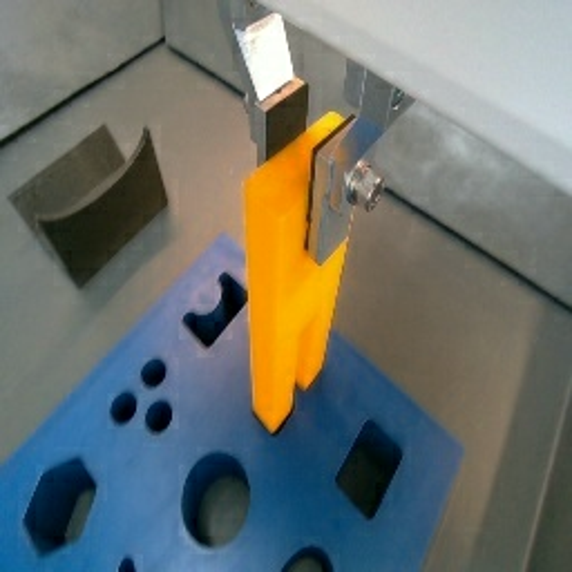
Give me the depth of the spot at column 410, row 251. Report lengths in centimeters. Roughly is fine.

Around 37 centimeters.

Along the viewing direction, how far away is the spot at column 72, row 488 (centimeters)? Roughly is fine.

Around 25 centimeters.

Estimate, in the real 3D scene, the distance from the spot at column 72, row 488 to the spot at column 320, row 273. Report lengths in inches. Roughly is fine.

Around 9 inches.

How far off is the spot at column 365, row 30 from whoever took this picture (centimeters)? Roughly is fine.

Around 7 centimeters.

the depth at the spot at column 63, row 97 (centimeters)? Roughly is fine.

Around 49 centimeters.

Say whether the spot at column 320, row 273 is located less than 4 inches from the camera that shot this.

No.

